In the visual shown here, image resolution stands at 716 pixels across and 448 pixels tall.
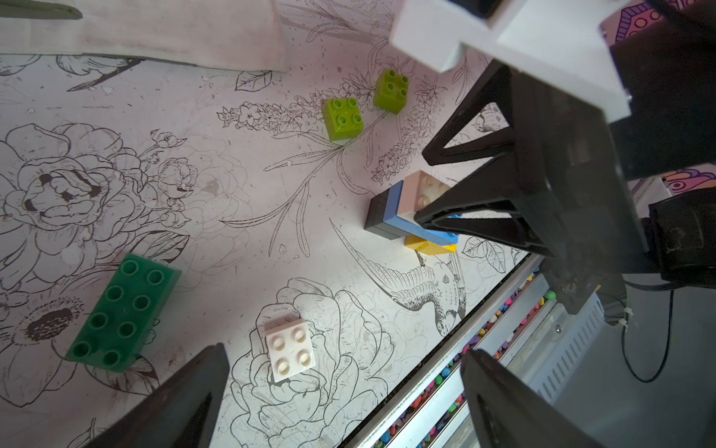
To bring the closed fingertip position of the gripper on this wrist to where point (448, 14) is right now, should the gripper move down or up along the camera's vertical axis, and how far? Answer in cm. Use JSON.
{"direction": "up", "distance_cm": 11.1}

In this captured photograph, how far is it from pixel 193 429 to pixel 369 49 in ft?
1.106

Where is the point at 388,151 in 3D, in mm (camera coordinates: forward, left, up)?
(276, -46, 71)

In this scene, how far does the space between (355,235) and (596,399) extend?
35.9 centimetres

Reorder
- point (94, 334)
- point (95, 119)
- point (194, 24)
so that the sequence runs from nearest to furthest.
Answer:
point (94, 334) < point (95, 119) < point (194, 24)

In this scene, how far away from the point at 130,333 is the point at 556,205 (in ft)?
0.787

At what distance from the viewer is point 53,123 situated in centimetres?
18.1

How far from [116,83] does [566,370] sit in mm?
531

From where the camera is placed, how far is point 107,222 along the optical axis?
0.181 metres

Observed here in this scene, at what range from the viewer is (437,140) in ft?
0.631

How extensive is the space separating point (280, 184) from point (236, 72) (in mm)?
107

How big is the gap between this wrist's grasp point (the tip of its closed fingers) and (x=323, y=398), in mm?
143

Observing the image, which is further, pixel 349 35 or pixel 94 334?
pixel 349 35

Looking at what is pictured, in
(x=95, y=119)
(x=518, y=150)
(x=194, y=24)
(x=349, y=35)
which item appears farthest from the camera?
(x=349, y=35)

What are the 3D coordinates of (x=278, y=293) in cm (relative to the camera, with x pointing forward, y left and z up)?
(21.1, 5.7, -5.7)

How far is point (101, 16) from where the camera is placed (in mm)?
199

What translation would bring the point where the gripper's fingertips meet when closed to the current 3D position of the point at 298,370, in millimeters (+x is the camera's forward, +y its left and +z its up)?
(91, 36, -54)

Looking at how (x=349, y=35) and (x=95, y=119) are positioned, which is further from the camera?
(x=349, y=35)

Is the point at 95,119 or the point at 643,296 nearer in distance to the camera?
the point at 95,119

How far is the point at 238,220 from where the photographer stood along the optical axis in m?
0.210

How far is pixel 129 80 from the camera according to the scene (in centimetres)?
20.3

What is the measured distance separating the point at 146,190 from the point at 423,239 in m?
0.230

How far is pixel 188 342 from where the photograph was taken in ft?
0.603

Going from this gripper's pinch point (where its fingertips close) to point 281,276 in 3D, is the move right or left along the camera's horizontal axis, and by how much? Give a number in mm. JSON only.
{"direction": "left", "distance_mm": 56}

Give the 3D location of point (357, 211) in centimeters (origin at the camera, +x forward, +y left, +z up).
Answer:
(24.9, -1.0, 0.8)

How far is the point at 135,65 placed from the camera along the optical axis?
0.206 m

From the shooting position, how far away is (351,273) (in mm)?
235
